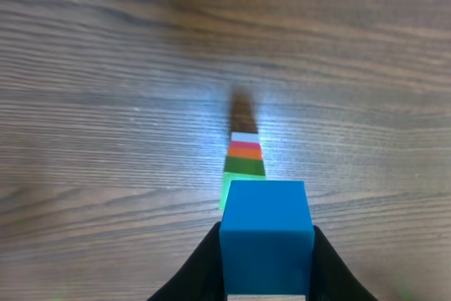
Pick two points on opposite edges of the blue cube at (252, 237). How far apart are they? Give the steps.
Real size ≈ 2.6 cm
Edge pixels: (219, 237), (313, 238)
Size in the image = √((313 − 219)² + (238 − 237)²) = 94 px
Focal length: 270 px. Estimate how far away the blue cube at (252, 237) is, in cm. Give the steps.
Distance = focal length × real size ÷ size in the image = 270 × 2.6 ÷ 94 = 7.5 cm
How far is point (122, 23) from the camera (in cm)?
21.8
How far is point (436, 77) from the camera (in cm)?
26.5
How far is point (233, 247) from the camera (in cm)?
7.6
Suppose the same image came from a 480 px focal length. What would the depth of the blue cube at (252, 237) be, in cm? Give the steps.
Distance = focal length × real size ÷ size in the image = 480 × 2.6 ÷ 94 = 13.3 cm
